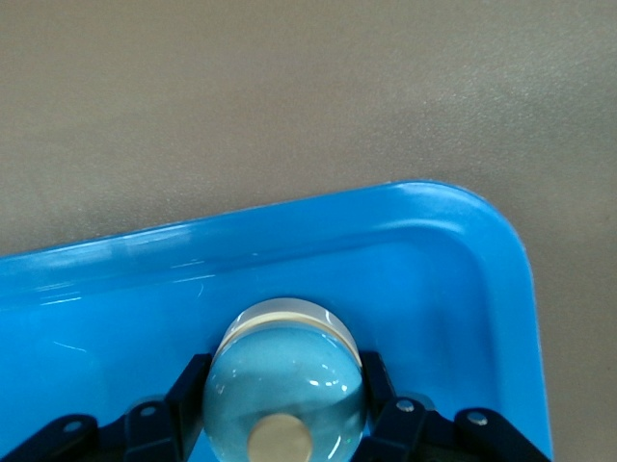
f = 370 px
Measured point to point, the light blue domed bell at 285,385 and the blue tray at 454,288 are 2.7 inches apart.
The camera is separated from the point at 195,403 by 5.1 inches.
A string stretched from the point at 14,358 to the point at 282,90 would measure 6.4 inches.
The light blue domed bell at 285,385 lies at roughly 4.6 inches from the camera.
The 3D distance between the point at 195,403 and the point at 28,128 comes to 5.0 inches.
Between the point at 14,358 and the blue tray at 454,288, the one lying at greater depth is the point at 14,358.
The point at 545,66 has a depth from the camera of 5.2 inches.
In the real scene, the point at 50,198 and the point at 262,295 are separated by 3.8 inches, point to point.
